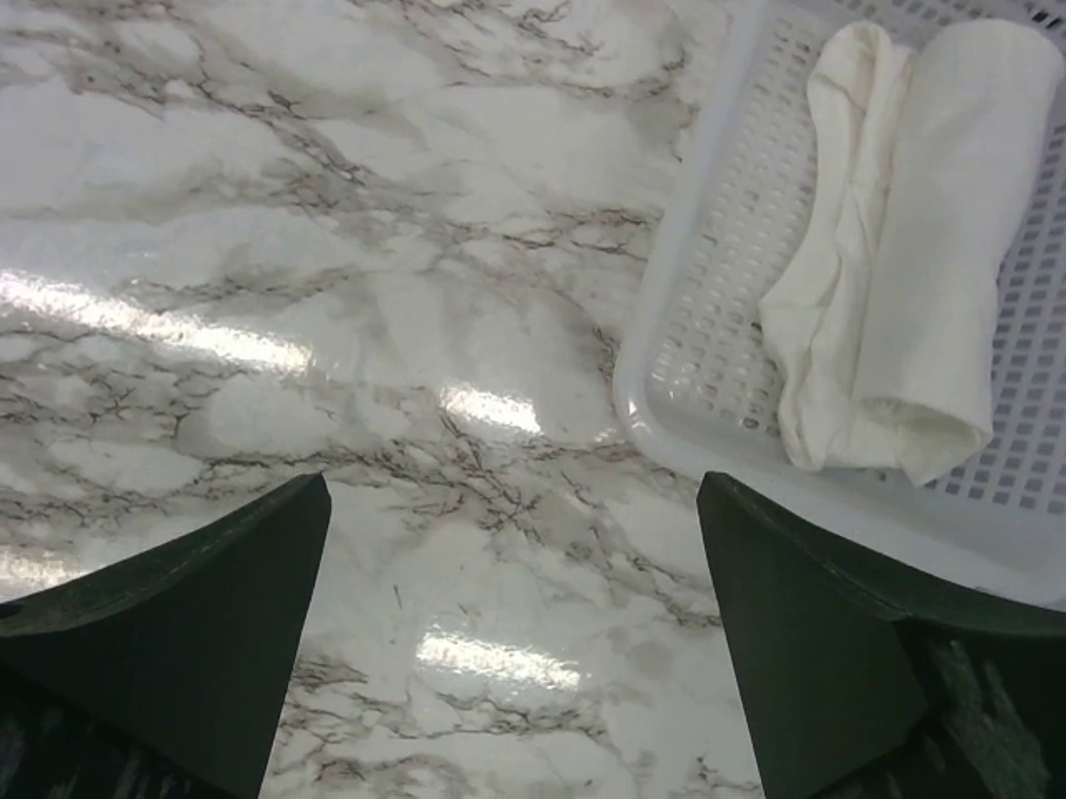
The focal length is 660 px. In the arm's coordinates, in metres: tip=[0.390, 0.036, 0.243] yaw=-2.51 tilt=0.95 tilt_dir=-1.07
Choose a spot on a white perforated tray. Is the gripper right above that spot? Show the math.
White perforated tray: at (700, 350)
Spot straight below the gripper: (458, 464)
Error right in the picture ≈ 0.144 m
Error up in the picture ≈ 0.066 m
Picture right, in the arm's axes = (cos(yaw), sin(yaw)) = (cos(-2.51), sin(-2.51)) = (-0.807, -0.590)
Picture up, in the arm's axes = (-sin(yaw), cos(yaw)) = (0.590, -0.807)
Move = error right · picture right + error up · picture up = 0.144 · (-0.807, -0.590) + 0.066 · (0.590, -0.807) = (-0.077, -0.138) m
Target = tip + move = (0.390, 0.036) + (-0.077, -0.138) = (0.313, -0.102) m
Distance to move = √((-0.077)² + (-0.138)²) = 0.158 m
Lined up (within 0.02 m)? 0.158 ≥ 0.02, so no
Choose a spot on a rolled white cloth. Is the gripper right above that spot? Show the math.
Rolled white cloth: at (908, 250)
Spot straight below the gripper: (458, 464)
Error right in the picture ≈ 0.251 m
Error up in the picture ≈ 0.118 m
Picture right, in the arm's axes = (cos(yaw), sin(yaw)) = (cos(-2.51), sin(-2.51)) = (-0.807, -0.590)
Picture up, in the arm's axes = (-sin(yaw), cos(yaw)) = (0.590, -0.807)
Move = error right · picture right + error up · picture up = 0.251 · (-0.807, -0.590) + 0.118 · (0.590, -0.807) = (-0.133, -0.243) m
Target = tip + move = (0.390, 0.036) + (-0.133, -0.243) = (0.257, -0.207) m
Distance to move = √((-0.133)² + (-0.243)²) = 0.277 m
Lined up (within 0.02 m)? 0.277 ≥ 0.02, so no
